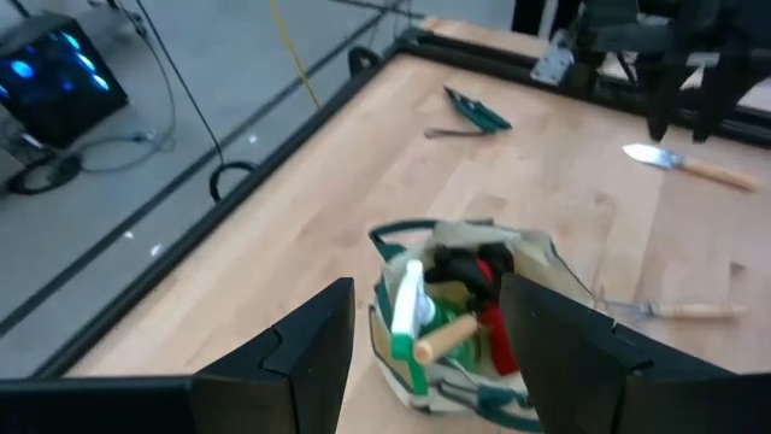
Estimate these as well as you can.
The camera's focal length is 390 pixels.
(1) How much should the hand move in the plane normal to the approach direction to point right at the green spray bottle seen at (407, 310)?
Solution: Right 0.3 centimeters and down 10.5 centimeters.
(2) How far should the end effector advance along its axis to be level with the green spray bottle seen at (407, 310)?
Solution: 15.2 centimeters.
